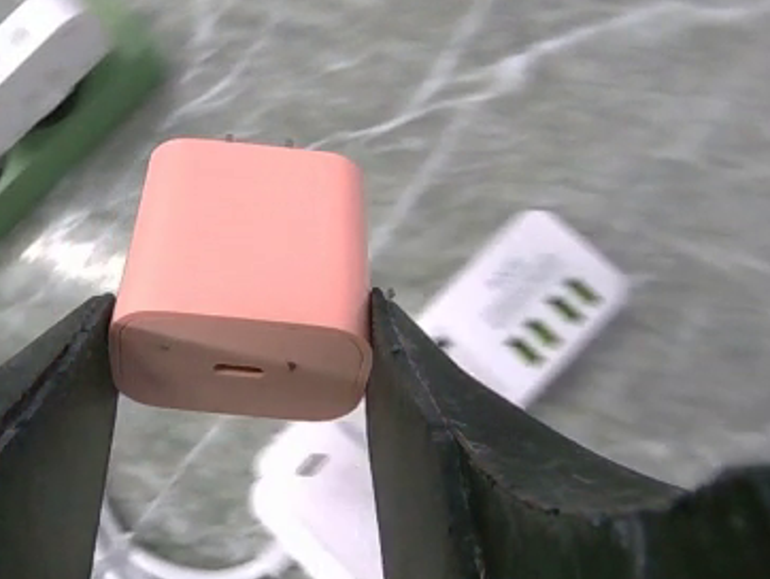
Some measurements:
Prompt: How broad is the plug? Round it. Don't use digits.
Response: four centimetres

